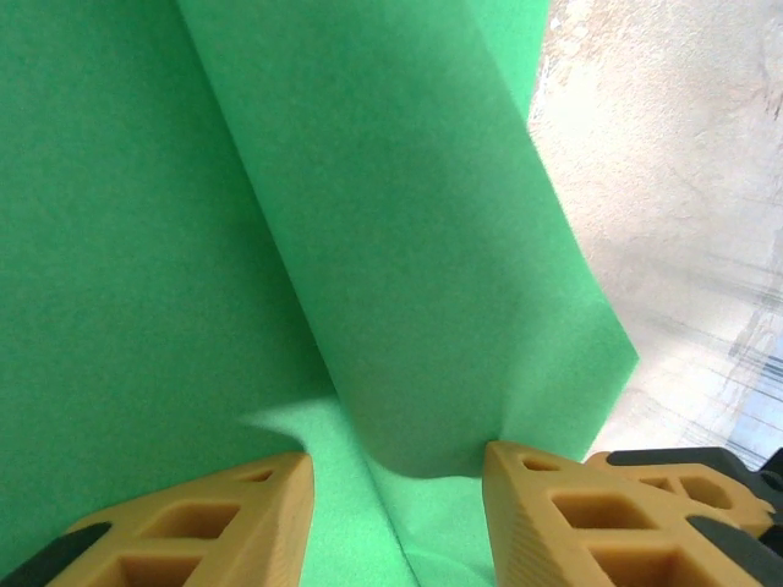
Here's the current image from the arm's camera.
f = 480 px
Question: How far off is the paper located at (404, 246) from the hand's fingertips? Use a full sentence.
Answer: From the fingertips, the distance to the paper located at (404, 246) comes to 46 mm.

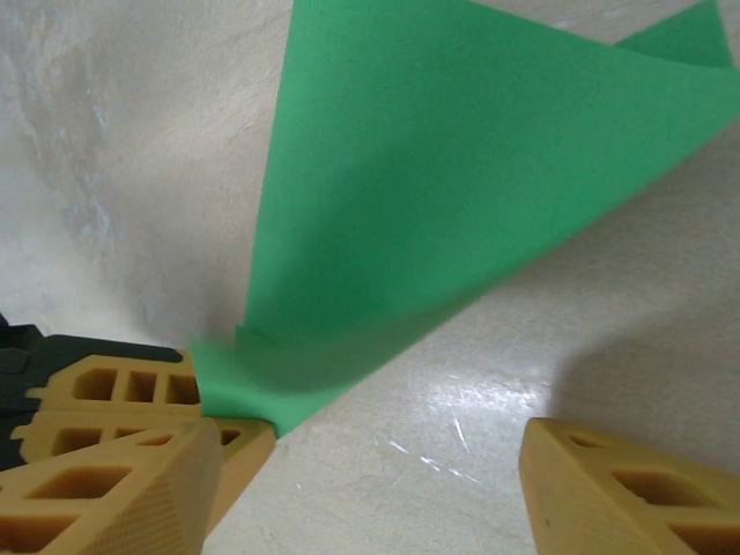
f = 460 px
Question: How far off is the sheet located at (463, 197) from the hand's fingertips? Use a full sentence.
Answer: From the fingertips, the distance to the sheet located at (463, 197) comes to 54 mm.

